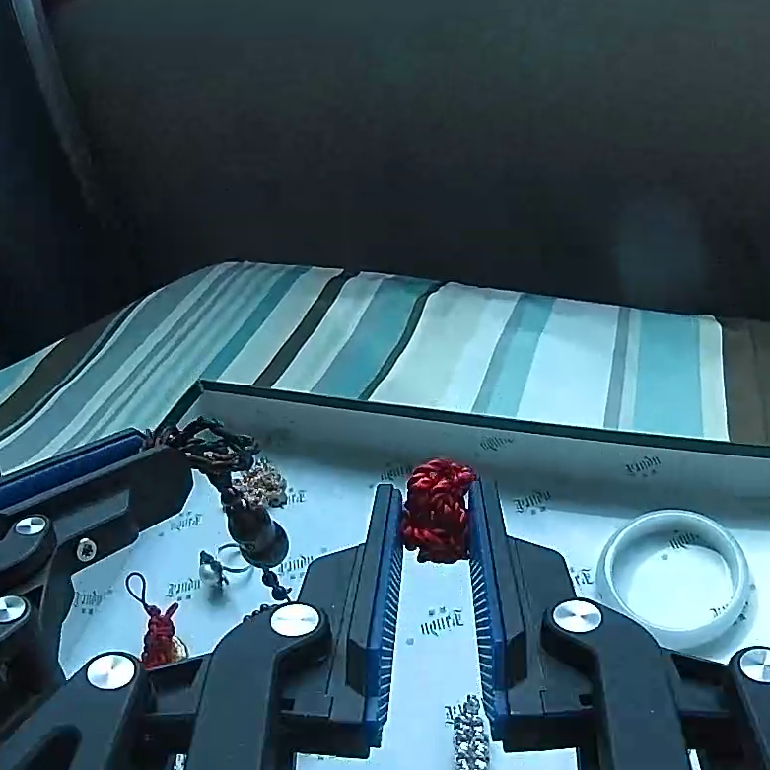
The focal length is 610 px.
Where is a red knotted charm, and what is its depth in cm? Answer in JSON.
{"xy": [440, 509], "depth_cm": 11.8}
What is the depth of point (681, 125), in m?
0.529
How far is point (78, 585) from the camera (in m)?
0.248
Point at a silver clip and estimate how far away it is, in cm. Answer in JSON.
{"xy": [469, 748], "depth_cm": 19.0}
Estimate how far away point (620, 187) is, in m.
0.593
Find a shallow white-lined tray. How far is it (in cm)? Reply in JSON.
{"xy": [706, 453], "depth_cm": 25.9}
